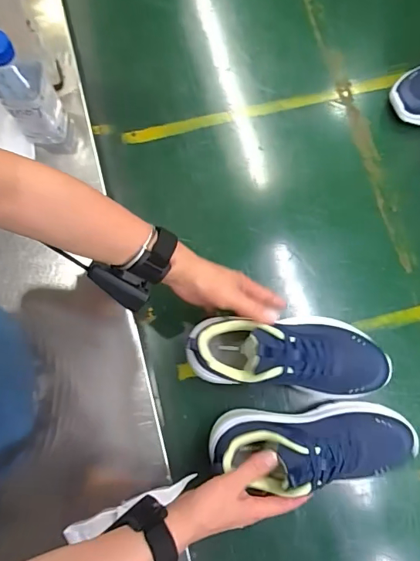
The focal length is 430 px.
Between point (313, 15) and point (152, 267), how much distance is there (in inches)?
20.50

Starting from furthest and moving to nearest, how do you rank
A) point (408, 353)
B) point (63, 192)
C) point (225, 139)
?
1. point (225, 139)
2. point (408, 353)
3. point (63, 192)

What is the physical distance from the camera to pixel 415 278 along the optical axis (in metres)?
0.584

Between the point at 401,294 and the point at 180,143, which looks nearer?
the point at 401,294

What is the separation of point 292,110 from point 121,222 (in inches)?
14.79

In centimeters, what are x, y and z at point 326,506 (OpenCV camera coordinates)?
(14.3, 27.7, 52.5)

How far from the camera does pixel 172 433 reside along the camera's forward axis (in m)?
0.550

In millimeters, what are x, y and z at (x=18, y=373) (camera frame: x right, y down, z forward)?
(-275, 134, 619)

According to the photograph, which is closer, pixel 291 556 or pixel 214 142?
pixel 291 556

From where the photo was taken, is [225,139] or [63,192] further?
[225,139]

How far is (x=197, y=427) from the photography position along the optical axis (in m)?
0.552

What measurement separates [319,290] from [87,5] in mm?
580

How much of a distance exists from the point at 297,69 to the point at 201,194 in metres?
0.246

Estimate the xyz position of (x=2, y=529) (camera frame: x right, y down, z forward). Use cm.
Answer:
(-30.1, 36.1, 62.0)

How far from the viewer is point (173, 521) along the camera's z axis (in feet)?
1.315

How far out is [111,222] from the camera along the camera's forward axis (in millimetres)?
405

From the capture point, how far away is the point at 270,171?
63.4cm

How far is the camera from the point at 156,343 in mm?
576

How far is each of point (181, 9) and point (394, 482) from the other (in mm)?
755

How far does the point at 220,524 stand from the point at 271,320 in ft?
0.669

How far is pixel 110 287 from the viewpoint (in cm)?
46.2

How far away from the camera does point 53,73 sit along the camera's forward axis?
0.604 metres

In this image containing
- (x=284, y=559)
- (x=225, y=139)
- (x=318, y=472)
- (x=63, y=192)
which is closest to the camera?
(x=63, y=192)
